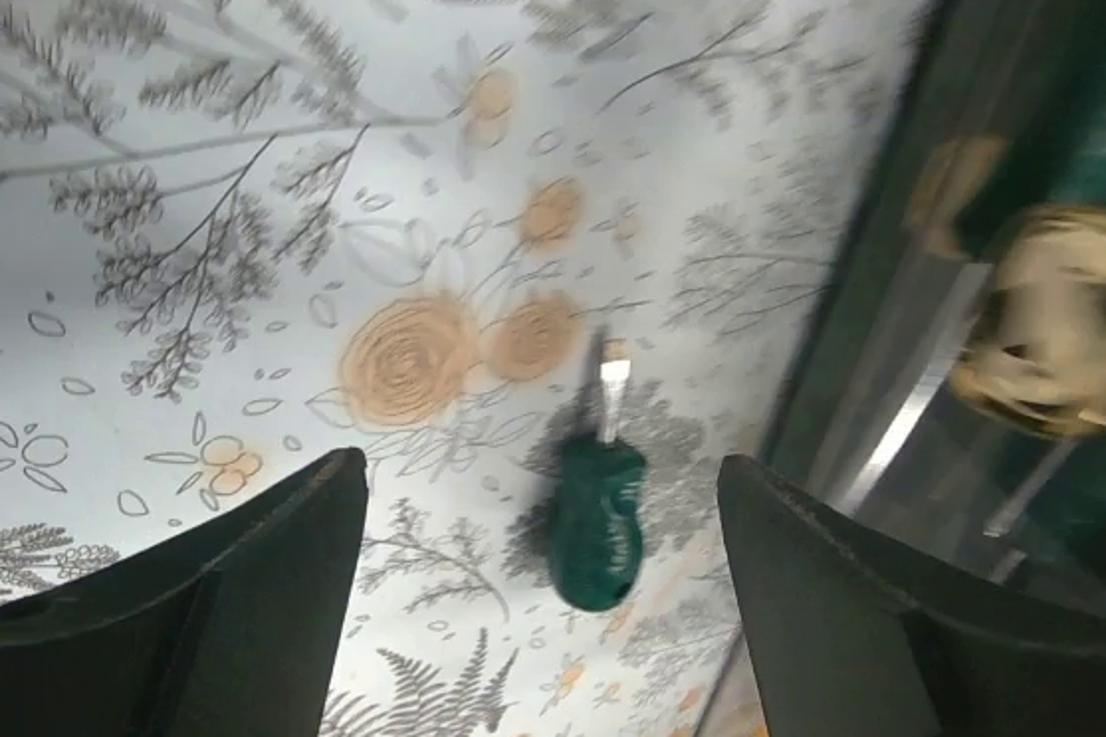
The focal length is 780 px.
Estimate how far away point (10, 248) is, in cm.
14.1
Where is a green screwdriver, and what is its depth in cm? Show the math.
Pixel: (595, 535)
Edges: (561, 475), (643, 477)
Size in the image = √((643 - 561)² + (477 - 475)²) = 82 px
Physical size ≈ 2.7 cm
Distance from the camera = focal length · physical size / size in the image = 780 · 2.7 / 82 = 25.7 cm
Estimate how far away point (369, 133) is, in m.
0.17
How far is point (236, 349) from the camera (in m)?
0.18
